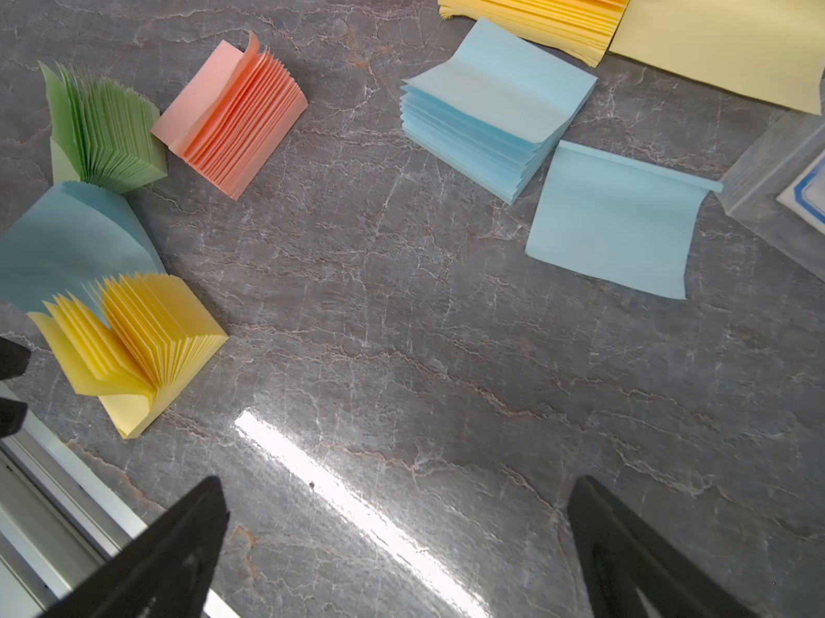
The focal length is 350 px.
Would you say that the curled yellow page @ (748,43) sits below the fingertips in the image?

no

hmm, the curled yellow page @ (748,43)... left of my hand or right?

right

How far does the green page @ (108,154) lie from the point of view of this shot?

218 mm

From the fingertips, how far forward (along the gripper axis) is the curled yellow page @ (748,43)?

172 mm

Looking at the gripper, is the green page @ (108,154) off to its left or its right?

left

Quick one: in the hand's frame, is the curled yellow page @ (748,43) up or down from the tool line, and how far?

up by 119 mm

